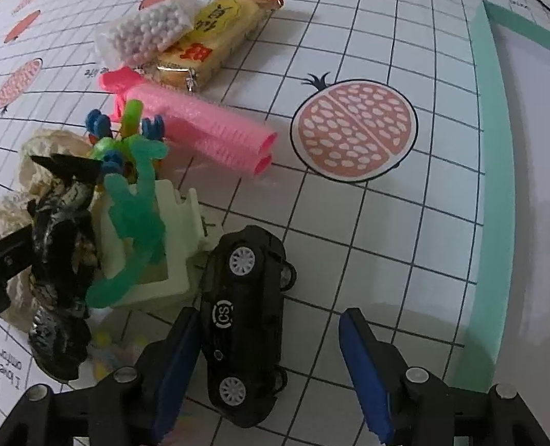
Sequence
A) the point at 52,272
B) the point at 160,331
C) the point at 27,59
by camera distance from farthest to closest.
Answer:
the point at 27,59 → the point at 160,331 → the point at 52,272

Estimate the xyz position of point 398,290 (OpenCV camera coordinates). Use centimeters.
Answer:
(5.2, 2.8, 12.3)

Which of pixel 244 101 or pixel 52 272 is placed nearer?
pixel 52 272

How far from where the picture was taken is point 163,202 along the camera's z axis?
114mm

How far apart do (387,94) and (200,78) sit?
0.102 metres

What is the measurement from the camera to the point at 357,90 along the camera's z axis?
6.08 inches

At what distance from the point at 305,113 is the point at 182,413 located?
15.5 cm

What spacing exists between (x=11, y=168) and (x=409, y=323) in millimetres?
271

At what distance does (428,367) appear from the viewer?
0.112 metres

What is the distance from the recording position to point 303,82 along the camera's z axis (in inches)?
6.26

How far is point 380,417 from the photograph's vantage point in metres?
0.063

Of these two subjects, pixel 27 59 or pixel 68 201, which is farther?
pixel 27 59

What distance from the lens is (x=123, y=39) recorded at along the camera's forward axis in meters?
0.133

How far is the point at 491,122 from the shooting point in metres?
0.131

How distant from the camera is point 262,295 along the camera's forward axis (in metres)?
0.102

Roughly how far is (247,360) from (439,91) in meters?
0.166

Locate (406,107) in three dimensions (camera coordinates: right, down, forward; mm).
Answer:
(70, -61, 149)

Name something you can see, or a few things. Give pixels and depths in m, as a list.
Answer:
- black toy car (247, 327): 0.100 m
- tray (489, 178): 0.127 m
